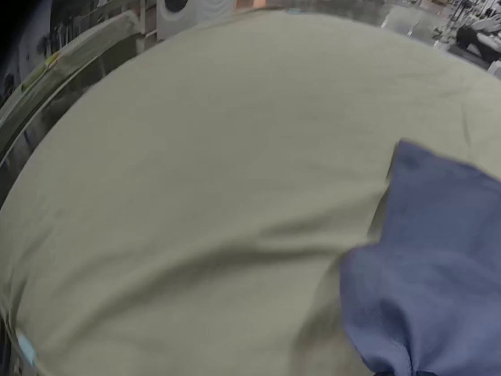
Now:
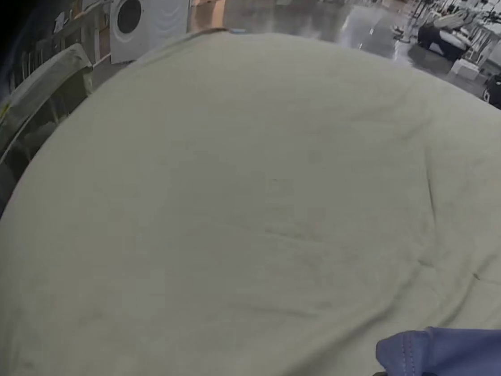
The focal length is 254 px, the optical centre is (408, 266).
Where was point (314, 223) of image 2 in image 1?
[366, 128]
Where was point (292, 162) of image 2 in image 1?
[349, 92]
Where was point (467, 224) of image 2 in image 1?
[495, 159]
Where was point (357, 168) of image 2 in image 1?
[403, 104]
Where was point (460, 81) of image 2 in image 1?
[495, 82]
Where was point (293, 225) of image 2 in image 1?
[348, 125]
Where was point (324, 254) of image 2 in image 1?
[372, 146]
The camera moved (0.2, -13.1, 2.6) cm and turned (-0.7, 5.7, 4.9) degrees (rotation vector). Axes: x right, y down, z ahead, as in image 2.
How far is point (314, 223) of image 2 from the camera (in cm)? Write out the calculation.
In image 1: (366, 128)
Lens distortion: too large to triangulate
Depth by eye ≈ 26.2 cm
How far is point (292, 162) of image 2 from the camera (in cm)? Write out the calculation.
In image 1: (349, 92)
Lens distortion: too large to triangulate
Depth by eye ≈ 29.0 cm
